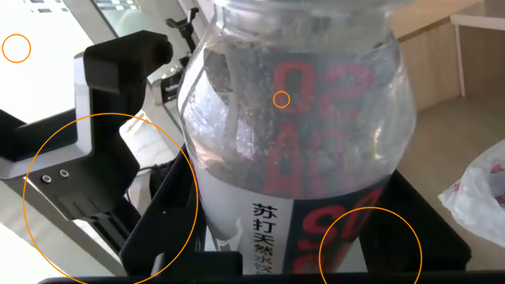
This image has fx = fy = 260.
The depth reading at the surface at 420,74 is 76.9 centimeters.
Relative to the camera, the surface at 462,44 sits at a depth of 71.1 centimeters.
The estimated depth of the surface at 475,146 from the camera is 64.8 centimeters.
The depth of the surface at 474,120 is 72.2 centimeters.
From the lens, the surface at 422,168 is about 67.2 centimeters away.
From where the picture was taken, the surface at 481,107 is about 74.8 centimeters away.
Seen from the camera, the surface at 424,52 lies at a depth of 73.9 centimeters.
